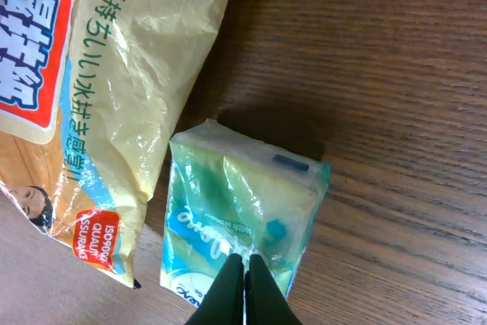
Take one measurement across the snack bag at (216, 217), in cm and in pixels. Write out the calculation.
Physical span ≈ 5.2 cm
Edges: (168, 200), (304, 249)
Apparent span = √((304 − 168)² + (249 − 200)²) = 145 px
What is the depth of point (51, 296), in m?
0.25
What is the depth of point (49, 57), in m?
0.11
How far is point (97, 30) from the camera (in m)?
0.09
